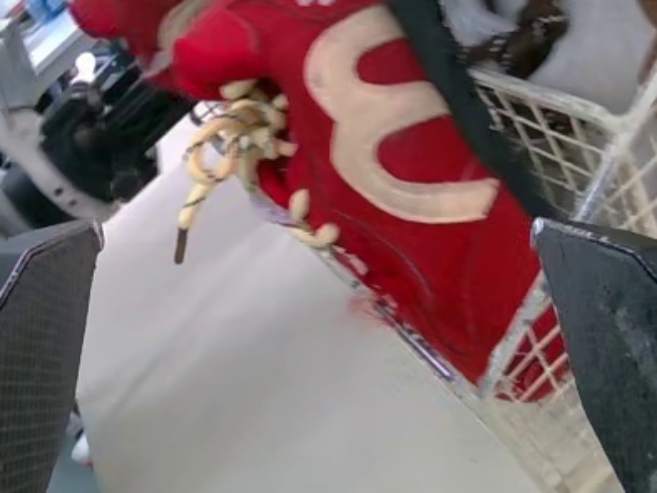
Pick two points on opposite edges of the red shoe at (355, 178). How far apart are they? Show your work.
True size: about 6.5 cm
Endpoints: (291, 227), (472, 92)
Size in the image = sqrt((472 - 291)^2 + (227 - 92)^2) = 226 px
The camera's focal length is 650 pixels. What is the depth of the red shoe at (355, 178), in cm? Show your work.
Distance from the camera = focal length * true size / size in the image = 650 * 6.5 / 226 = 18.7 cm
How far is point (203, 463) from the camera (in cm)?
34.5
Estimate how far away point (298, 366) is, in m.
0.351
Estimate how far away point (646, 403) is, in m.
0.074
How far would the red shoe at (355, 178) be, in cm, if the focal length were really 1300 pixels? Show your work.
Distance from the camera = focal length * true size / size in the image = 1300 * 6.5 / 226 = 37.4 cm
